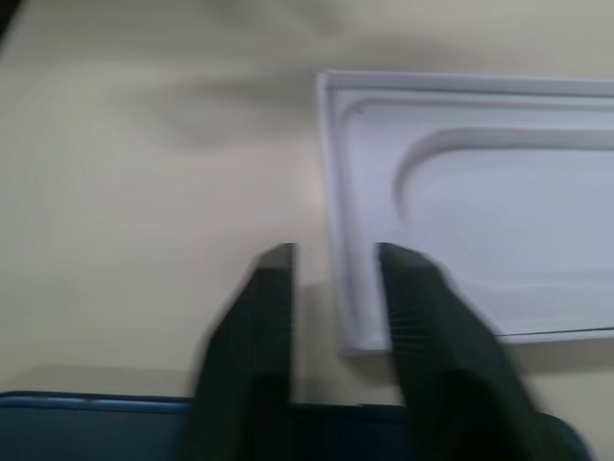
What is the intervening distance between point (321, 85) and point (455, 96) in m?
0.052

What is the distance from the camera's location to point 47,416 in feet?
0.286

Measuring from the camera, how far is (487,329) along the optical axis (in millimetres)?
67

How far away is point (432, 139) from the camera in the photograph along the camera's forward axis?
0.137 m

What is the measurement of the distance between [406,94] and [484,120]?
3.1 cm

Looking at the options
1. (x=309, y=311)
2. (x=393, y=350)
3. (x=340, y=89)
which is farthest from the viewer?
(x=340, y=89)

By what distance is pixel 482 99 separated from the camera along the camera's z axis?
145 millimetres

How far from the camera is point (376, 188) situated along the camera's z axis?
12.4 cm

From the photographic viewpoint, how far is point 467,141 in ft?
0.460

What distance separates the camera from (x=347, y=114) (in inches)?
5.40

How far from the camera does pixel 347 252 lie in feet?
0.361

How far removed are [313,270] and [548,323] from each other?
0.068 metres

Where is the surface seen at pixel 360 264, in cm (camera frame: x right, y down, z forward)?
(1.7, 1.0, 10.9)

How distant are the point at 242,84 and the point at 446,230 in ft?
0.319

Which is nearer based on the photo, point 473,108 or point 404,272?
point 404,272

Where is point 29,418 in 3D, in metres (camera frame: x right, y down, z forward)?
(-0.063, 0.044, 0.087)

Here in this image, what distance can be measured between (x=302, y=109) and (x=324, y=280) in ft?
0.241

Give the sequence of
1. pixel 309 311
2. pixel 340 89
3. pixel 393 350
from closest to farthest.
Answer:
pixel 393 350 → pixel 309 311 → pixel 340 89

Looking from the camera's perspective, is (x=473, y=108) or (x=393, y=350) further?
(x=473, y=108)

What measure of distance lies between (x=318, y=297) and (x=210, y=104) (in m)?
0.088

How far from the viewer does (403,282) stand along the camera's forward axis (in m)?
0.079

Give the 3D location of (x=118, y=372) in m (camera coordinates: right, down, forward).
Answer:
(-0.049, 0.038, 0.101)

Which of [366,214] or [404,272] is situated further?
[366,214]
